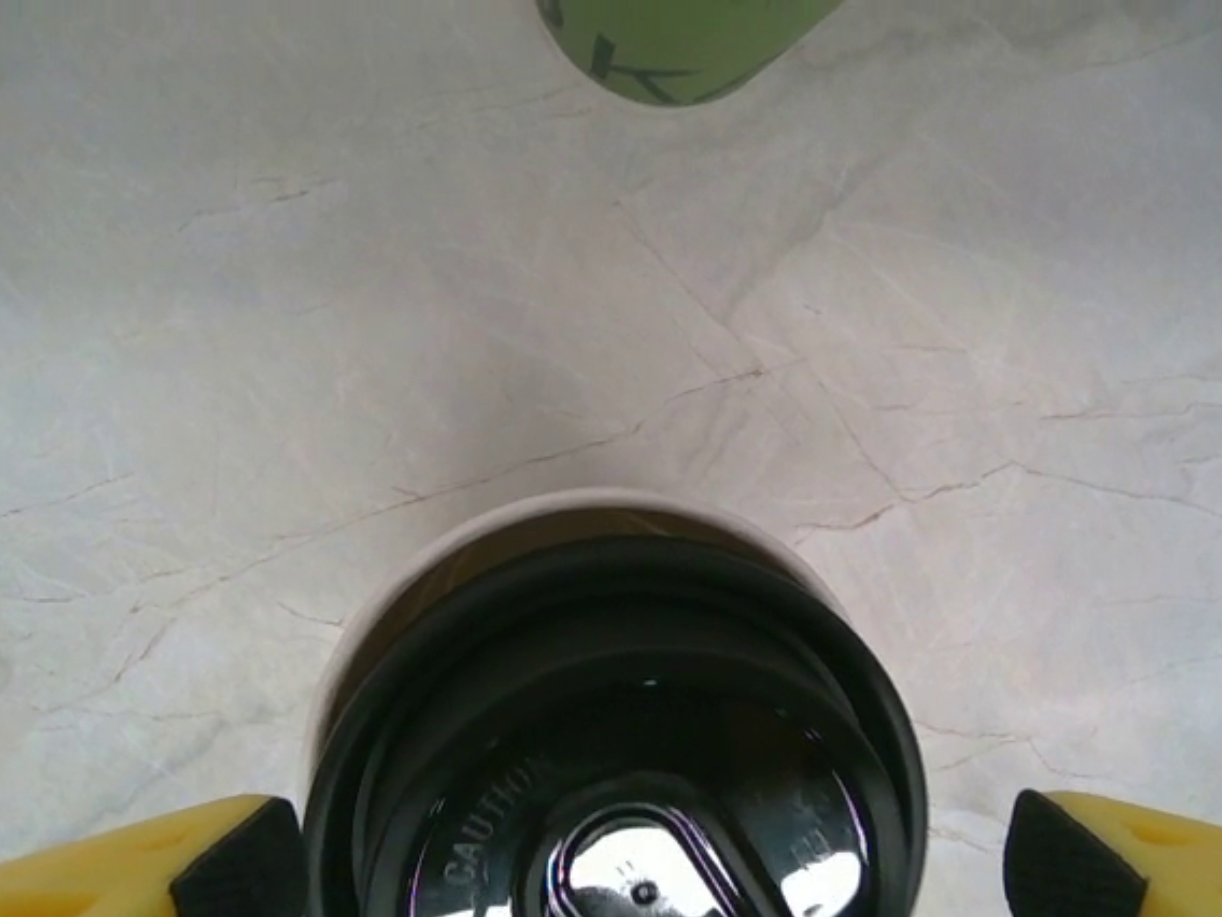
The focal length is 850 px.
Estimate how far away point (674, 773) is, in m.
0.105
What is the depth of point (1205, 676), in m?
0.270
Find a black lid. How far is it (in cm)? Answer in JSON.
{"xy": [620, 791], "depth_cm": 10.3}
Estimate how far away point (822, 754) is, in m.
0.109
